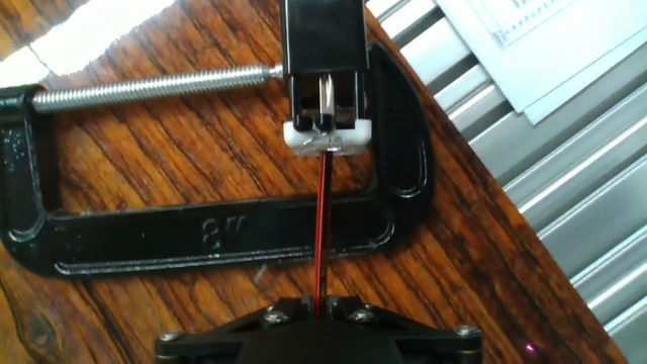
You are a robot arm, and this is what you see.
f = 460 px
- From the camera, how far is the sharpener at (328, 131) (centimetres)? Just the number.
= 22.1
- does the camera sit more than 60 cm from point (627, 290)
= no
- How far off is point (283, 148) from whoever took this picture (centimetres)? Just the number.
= 31.1
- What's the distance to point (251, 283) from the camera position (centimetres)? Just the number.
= 31.2
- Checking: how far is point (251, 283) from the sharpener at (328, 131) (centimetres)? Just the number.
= 14.1
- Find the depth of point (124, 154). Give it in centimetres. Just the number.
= 31.3
